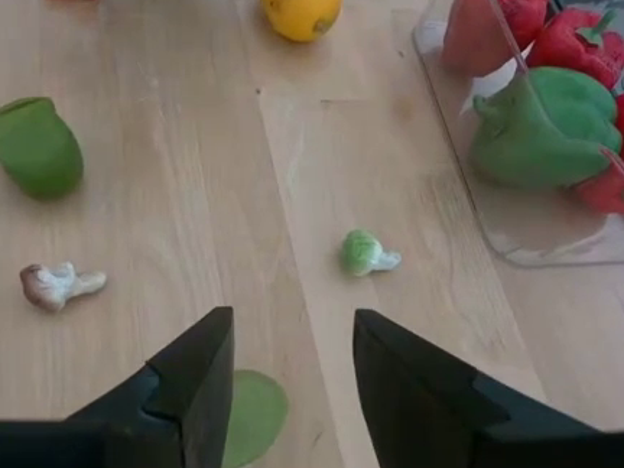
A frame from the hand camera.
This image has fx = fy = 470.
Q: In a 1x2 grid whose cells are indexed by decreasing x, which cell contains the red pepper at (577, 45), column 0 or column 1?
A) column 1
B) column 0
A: B
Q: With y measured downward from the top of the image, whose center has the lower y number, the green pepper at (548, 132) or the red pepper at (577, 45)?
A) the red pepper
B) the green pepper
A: A
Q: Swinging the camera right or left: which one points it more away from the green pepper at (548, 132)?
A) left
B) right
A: A
